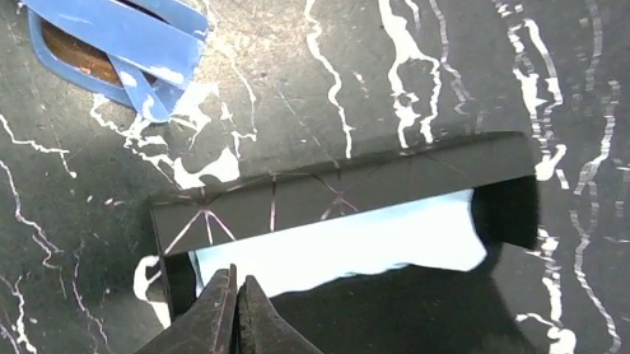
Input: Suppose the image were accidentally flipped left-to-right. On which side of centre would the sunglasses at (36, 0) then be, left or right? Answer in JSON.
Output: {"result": "right"}
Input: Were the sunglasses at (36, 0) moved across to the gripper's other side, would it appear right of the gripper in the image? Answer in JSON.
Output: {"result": "yes"}
